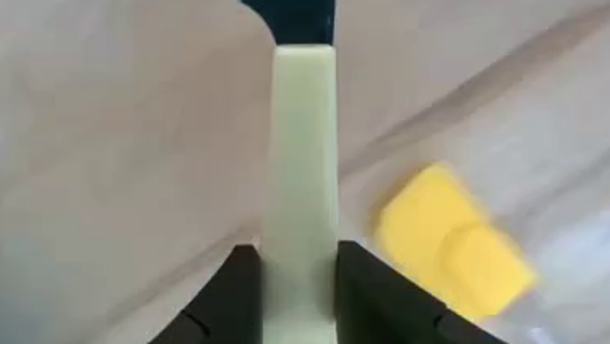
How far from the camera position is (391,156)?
0.164 m

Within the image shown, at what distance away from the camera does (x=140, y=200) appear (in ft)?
0.482

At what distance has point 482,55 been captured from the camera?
161 mm

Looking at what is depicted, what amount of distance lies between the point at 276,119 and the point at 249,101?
5.8cm

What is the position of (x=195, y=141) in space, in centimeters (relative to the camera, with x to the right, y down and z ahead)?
(-3.1, -0.8, 14.6)

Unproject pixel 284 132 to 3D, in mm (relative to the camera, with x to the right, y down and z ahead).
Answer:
(-4, -7, 92)

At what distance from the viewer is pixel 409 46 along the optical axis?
0.506 ft

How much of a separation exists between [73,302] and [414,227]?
0.350ft

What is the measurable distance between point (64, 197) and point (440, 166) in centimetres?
11.2

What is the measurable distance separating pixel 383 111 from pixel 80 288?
10.5 centimetres

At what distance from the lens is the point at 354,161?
0.529ft

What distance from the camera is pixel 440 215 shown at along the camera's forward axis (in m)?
0.169

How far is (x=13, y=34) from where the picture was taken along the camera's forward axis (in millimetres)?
124

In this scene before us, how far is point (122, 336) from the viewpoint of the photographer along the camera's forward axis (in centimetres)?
15.9

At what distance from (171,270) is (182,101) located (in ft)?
0.171

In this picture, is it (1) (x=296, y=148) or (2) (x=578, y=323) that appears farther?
(2) (x=578, y=323)

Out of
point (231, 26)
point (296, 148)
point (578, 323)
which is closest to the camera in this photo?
point (296, 148)

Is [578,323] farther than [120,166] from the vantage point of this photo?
Yes

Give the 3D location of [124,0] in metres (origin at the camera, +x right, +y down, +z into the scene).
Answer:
(-0.046, -0.044, 0.129)

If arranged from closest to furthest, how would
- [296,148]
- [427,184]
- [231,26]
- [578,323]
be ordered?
[296,148]
[231,26]
[427,184]
[578,323]

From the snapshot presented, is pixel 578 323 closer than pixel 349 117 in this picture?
No

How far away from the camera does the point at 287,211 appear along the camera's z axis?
0.096 m
